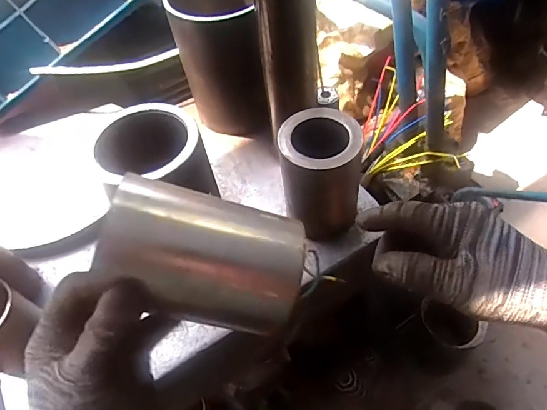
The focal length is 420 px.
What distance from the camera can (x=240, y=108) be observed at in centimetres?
60.2

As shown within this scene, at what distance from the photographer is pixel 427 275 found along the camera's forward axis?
0.936 feet

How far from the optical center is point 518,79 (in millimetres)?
1284

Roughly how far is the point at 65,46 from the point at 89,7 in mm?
64

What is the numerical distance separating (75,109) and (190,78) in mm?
314

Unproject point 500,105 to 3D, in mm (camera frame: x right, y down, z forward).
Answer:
(653, -287, 1171)

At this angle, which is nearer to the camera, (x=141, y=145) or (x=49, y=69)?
(x=141, y=145)

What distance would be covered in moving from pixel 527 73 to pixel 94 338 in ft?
4.568

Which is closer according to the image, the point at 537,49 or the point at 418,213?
the point at 418,213

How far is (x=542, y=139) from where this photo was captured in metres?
1.245

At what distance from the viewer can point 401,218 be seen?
12.44 inches

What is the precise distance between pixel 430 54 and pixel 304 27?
176mm

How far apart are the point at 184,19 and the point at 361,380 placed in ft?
2.262

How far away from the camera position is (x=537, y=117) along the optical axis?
4.026ft

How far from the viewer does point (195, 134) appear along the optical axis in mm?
434

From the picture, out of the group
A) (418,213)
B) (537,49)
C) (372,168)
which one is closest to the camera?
(418,213)

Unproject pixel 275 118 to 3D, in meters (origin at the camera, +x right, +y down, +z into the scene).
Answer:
(0.003, -0.112, 0.546)

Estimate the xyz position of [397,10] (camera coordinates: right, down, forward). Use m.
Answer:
(0.158, -0.248, 0.528)

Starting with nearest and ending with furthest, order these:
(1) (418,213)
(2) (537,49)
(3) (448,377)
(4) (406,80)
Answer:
(1) (418,213) → (4) (406,80) → (3) (448,377) → (2) (537,49)

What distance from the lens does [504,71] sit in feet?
4.366

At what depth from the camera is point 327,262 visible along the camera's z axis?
0.499 metres

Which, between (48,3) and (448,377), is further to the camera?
(448,377)

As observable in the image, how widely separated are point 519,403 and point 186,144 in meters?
0.773
